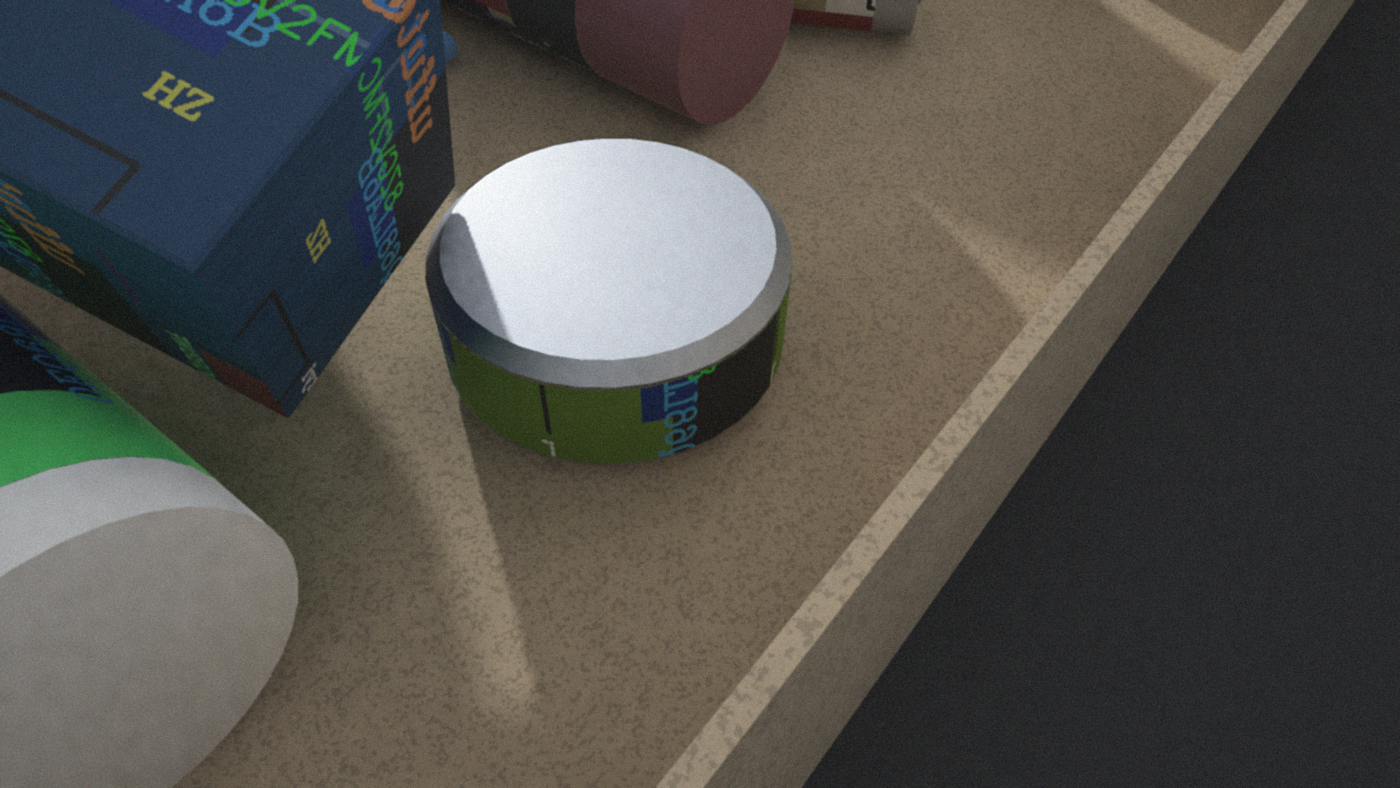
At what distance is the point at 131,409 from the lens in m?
0.176

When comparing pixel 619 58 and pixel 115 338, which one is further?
pixel 619 58

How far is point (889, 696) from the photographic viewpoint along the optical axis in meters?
0.194

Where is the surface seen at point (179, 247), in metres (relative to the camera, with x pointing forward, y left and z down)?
(0.142, 0.076, -0.021)

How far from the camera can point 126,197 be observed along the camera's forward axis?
14.3 centimetres

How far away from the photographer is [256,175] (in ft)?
0.487

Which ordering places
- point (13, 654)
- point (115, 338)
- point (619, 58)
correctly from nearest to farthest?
point (13, 654) < point (115, 338) < point (619, 58)

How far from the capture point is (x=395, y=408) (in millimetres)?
235

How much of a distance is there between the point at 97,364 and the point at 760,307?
16.7 cm

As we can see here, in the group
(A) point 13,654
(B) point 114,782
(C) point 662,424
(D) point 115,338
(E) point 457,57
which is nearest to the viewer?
(A) point 13,654

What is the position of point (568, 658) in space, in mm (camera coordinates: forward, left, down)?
(194, 26, 53)

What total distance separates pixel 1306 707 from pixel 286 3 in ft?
0.751

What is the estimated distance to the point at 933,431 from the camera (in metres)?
0.234

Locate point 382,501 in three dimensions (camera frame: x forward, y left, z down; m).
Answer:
(0.218, 0.071, 0.024)

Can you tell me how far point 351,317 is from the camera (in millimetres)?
211

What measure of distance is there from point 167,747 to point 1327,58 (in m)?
0.413

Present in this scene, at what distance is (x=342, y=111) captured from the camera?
0.526 feet

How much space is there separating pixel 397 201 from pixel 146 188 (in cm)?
6.2

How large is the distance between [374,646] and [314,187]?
0.298ft

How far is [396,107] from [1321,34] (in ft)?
1.005

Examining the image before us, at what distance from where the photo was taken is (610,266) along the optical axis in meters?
0.218

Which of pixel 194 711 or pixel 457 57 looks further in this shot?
pixel 457 57
